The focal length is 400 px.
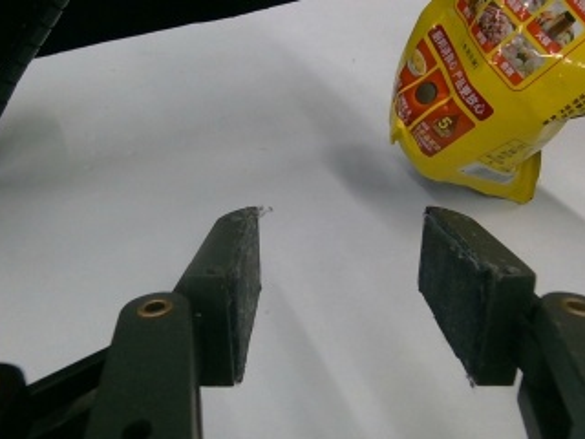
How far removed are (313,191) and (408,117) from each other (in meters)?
0.070

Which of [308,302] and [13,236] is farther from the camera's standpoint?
[13,236]

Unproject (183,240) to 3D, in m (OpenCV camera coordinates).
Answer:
(-0.055, 0.011, 0.205)

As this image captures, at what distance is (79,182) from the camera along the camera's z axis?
0.232m

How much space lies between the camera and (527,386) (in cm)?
6.7

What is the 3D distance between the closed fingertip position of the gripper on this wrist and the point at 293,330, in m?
0.076

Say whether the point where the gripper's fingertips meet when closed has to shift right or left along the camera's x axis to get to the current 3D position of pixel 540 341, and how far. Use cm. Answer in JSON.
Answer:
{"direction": "right", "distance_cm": 2.8}

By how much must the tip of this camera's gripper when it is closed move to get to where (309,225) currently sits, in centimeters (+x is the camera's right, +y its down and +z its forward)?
(-0.5, -0.3, 9.8)

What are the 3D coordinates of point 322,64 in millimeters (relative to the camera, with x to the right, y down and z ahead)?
(24, -119, 306)

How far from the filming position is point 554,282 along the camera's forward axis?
7.23 inches

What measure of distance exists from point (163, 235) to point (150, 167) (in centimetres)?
5.3

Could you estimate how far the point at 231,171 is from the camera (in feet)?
0.774

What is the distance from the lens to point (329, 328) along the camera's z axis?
0.569ft

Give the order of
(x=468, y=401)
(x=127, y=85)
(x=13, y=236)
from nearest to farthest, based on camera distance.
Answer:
(x=468, y=401)
(x=13, y=236)
(x=127, y=85)

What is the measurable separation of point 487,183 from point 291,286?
109 mm

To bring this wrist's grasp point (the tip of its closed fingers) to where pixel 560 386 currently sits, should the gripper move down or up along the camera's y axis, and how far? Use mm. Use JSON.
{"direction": "down", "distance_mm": 18}

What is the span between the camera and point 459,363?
16.1 centimetres

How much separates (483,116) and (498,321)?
0.109m

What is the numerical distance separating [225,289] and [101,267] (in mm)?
147

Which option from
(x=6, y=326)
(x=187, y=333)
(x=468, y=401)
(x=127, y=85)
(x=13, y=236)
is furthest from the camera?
(x=127, y=85)

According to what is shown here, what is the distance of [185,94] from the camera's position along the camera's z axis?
0.283 m

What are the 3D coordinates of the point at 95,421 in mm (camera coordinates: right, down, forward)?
(-24, 24, 49)

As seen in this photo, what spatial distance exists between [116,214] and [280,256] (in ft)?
0.304

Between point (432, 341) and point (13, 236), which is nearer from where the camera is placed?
point (432, 341)

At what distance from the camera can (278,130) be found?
0.258m

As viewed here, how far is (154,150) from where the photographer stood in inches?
9.74
